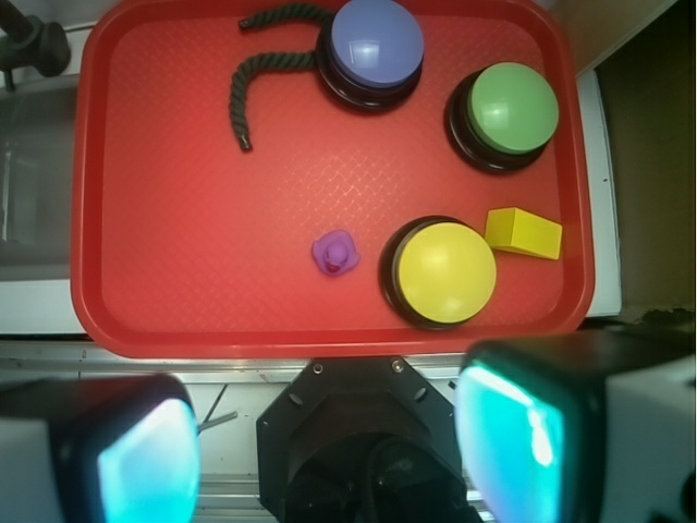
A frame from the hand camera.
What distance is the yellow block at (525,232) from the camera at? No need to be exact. roughly 27 cm
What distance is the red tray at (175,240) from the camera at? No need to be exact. roughly 28 cm
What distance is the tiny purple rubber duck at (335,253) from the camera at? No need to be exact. roughly 25 cm
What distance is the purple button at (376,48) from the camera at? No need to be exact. roughly 26 cm
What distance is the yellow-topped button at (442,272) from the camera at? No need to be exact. roughly 25 cm
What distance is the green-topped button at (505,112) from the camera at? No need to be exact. roughly 26 cm
